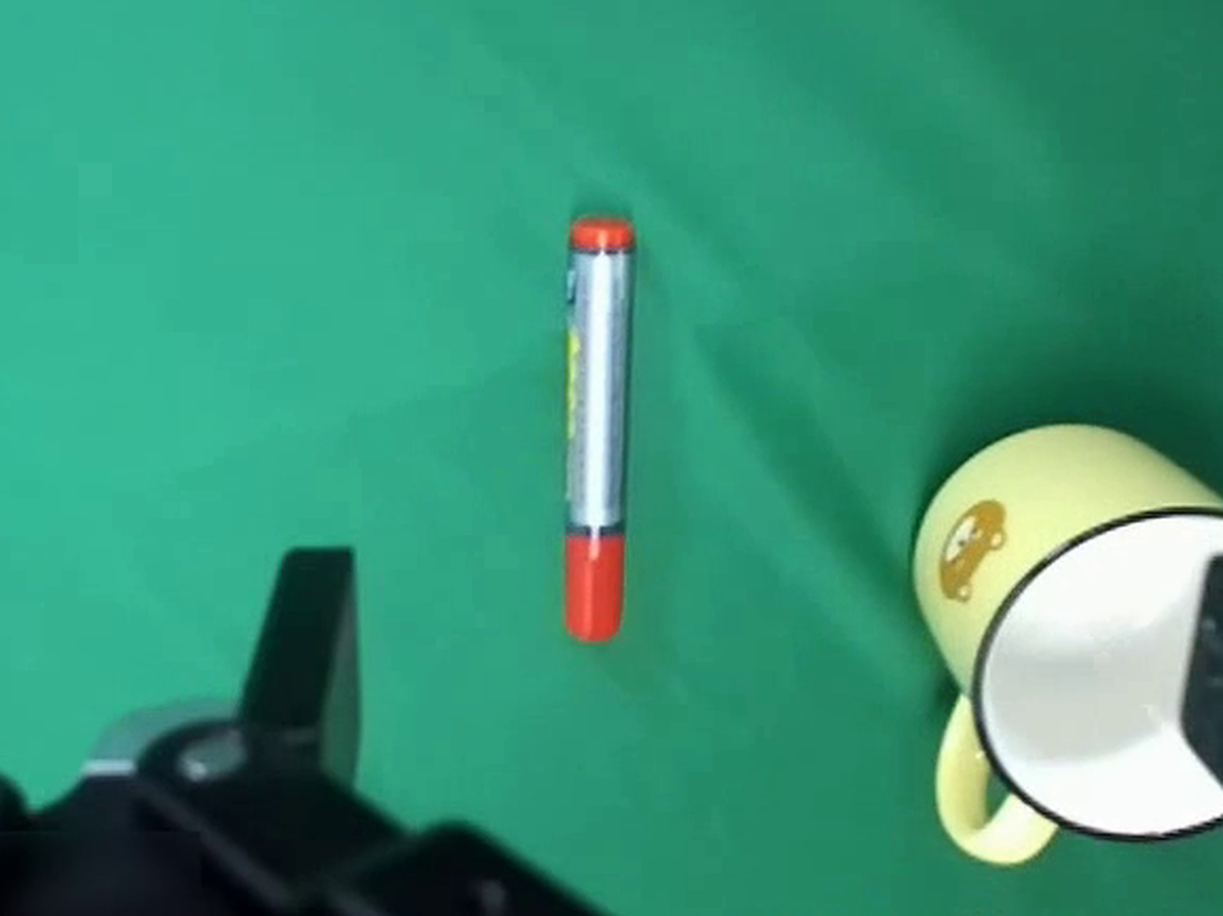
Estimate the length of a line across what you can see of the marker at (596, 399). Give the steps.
Physical size: about 13.0 cm
Edge pixels: (590, 639), (602, 216)
Apparent size = sqrt((602 - 590)^2 + (639 - 216)^2) = 423 px
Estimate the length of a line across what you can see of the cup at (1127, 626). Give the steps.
Physical size: about 11.3 cm
Edge pixels: (1108, 431), (1149, 841)
Apparent size = sqrt((1149 - 1108)^2 + (841 - 431)^2) = 412 px
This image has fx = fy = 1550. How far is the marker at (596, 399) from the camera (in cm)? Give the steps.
Depth = focal length * physical size / apparent size = 1550 * 13.0 / 423 = 47.6 cm
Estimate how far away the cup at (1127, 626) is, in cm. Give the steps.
Depth = focal length * physical size / apparent size = 1550 * 11.3 / 412 = 42.5 cm
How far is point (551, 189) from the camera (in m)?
0.44
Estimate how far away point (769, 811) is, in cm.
50.6
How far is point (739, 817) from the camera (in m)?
0.51
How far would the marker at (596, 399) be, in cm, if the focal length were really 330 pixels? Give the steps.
Depth = focal length * physical size / apparent size = 330 * 13.0 / 423 = 10.1 cm
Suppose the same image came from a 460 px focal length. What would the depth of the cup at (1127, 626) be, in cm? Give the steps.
Depth = focal length * physical size / apparent size = 460 * 11.3 / 412 = 12.6 cm
